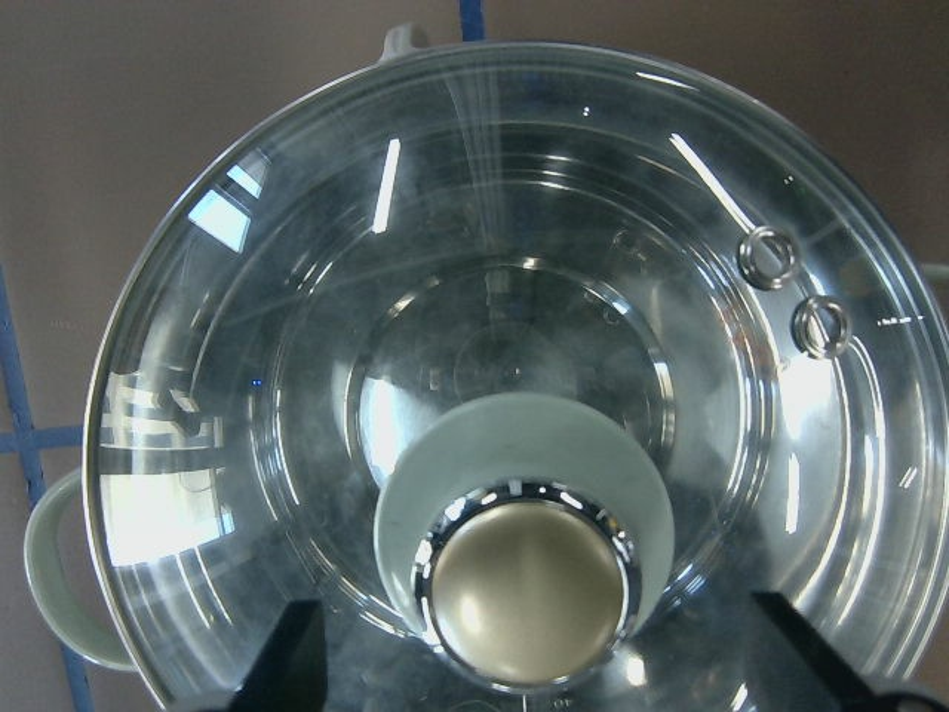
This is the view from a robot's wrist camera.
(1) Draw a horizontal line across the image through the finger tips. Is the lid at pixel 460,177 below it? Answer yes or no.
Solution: No
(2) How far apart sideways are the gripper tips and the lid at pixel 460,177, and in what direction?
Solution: Left 0.7 in
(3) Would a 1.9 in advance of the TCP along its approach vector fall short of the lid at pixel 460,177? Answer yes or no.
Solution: Yes
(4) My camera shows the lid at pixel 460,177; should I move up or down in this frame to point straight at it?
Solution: Up
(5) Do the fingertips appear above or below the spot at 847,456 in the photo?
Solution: Below
